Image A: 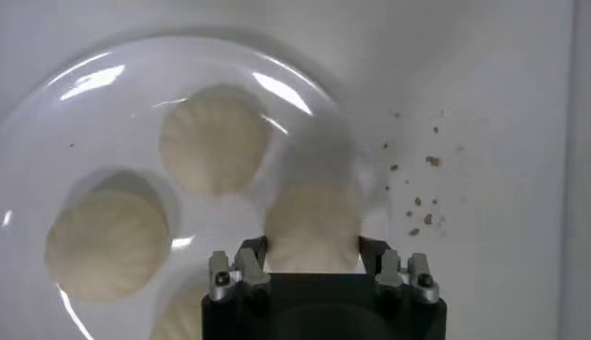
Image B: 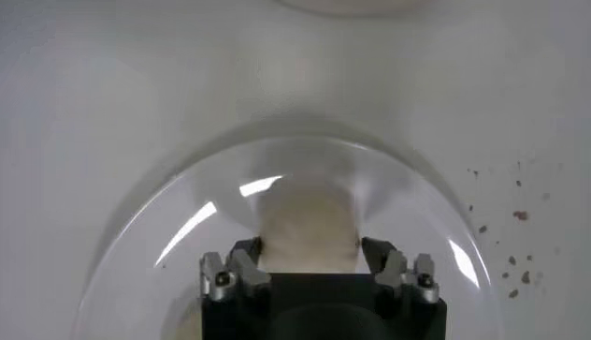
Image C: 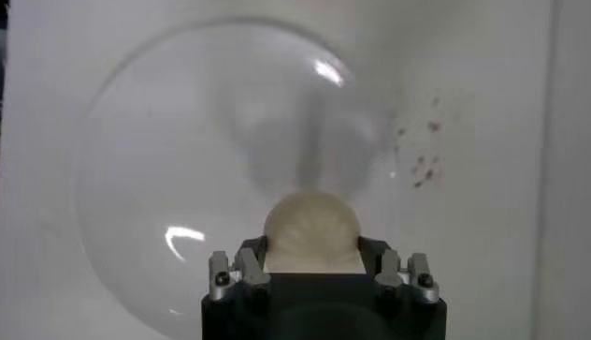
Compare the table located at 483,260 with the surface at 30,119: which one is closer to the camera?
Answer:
surface at 30,119
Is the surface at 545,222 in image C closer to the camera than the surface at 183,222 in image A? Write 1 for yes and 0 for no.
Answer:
0
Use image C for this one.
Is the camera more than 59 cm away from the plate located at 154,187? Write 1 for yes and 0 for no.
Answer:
0
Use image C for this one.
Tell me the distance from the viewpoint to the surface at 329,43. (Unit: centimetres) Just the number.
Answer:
33.6
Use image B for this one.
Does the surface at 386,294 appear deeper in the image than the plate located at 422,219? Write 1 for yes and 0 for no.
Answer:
0
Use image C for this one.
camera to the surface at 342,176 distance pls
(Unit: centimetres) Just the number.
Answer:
33.7
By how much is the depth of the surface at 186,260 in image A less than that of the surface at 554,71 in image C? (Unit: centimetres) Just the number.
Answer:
9.9
